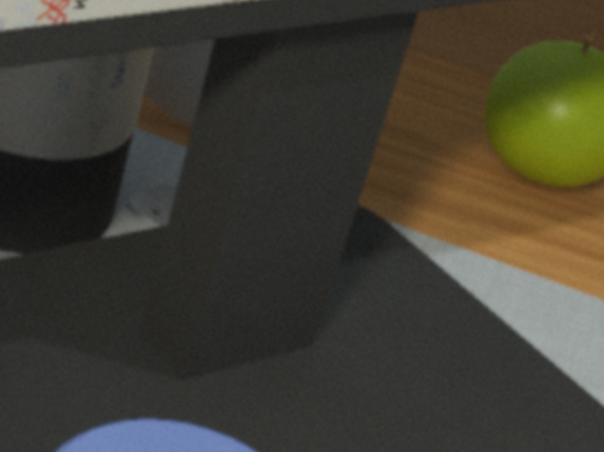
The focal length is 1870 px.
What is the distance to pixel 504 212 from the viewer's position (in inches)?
30.05

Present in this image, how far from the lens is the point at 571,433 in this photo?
2.057ft

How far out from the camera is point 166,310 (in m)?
0.597

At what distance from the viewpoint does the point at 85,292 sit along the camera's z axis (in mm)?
623

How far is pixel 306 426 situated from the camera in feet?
1.945
